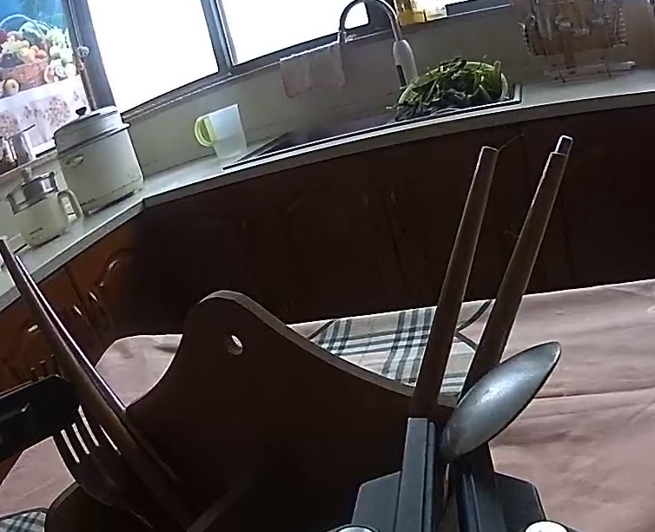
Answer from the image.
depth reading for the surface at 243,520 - 0.15m
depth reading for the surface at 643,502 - 0.22m
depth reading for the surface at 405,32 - 1.56m
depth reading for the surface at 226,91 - 1.89m
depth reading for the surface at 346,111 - 1.73m
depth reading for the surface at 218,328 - 0.16m
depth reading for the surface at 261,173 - 1.34m
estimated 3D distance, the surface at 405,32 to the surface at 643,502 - 1.60m
